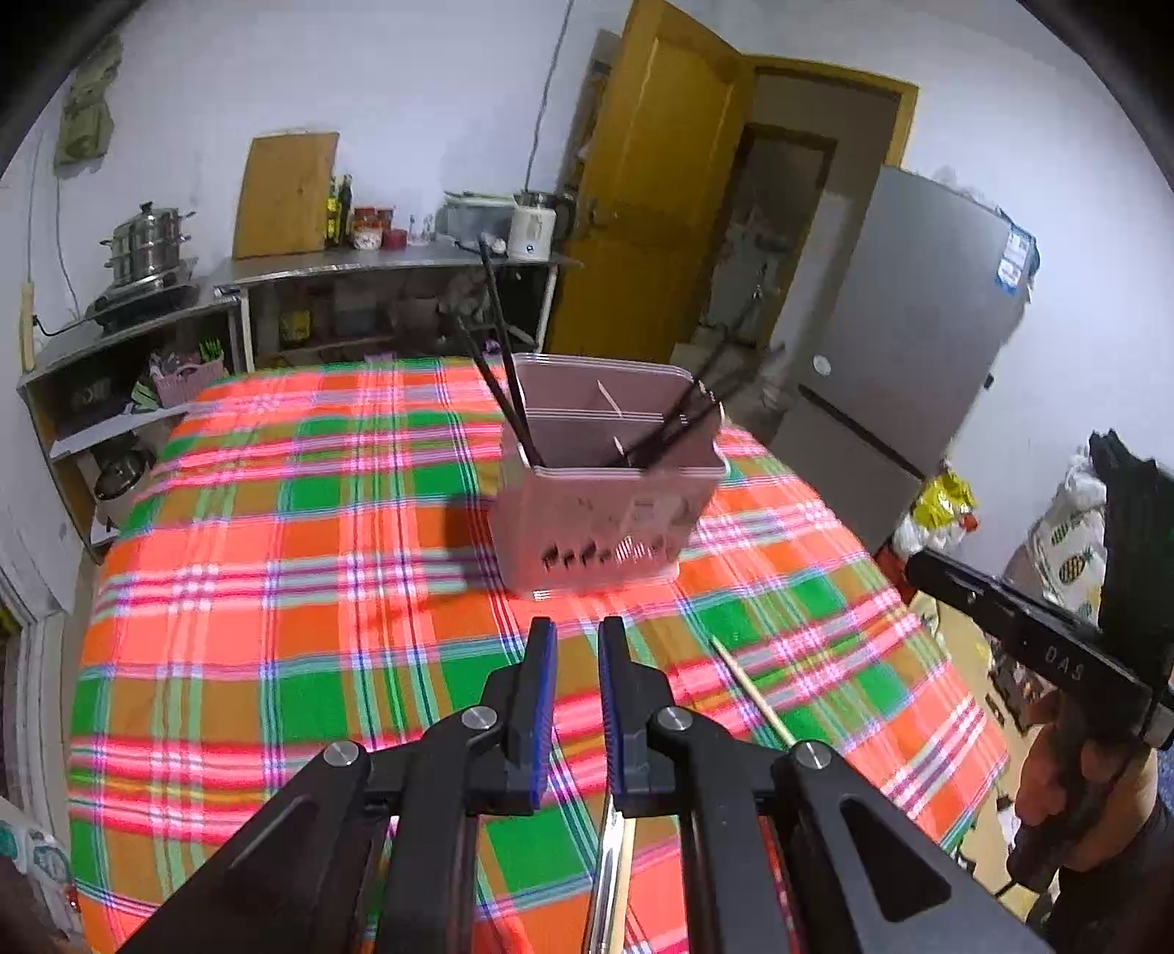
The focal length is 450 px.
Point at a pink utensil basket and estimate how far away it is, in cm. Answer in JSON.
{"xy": [577, 525], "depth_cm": 29.1}
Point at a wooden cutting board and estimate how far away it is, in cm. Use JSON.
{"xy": [266, 190], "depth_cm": 88.6}
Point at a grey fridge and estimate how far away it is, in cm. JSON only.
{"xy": [931, 299], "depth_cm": 81.2}
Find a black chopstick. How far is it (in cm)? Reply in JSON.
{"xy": [515, 422], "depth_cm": 26.2}
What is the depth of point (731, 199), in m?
2.765
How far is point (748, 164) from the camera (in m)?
2.667
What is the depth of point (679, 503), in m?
0.307
